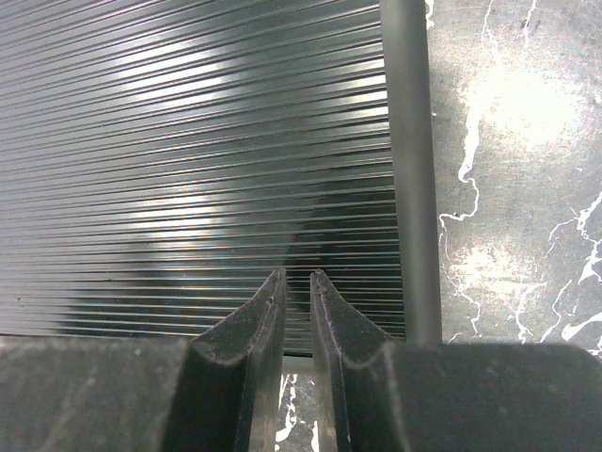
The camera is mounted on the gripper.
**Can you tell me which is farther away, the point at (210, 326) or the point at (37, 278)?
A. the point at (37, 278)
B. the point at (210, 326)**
A

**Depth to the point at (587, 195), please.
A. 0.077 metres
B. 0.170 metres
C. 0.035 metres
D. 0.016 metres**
B

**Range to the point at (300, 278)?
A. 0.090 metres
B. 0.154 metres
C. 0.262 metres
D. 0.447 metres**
B

